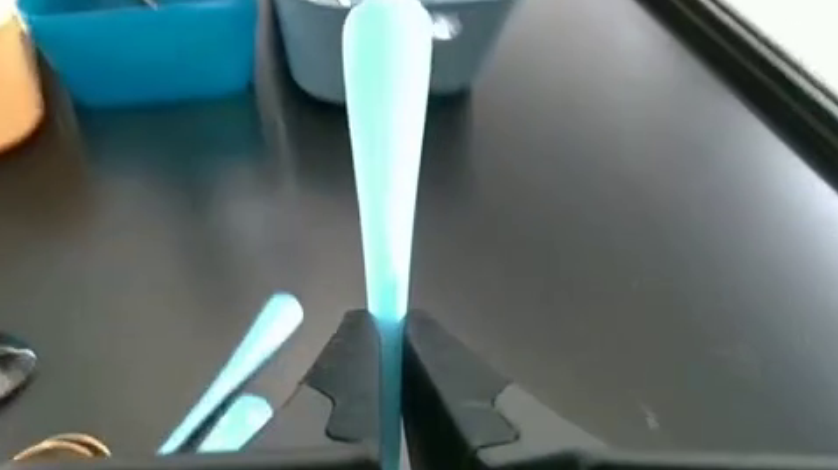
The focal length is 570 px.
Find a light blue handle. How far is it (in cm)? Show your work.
Pixel: (276, 325)
Edge pixels: (195, 430), (294, 298)
Span in the image = √((294 − 195)² + (430 − 298)²) = 165 px
True span ≈ 7.5 cm
Distance from the camera = focal length × true span / span in the image = 570 × 7.5 / 165 = 25.9 cm
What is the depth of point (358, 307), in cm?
27.7
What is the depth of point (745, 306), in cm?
28.5
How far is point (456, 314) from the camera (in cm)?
27.6
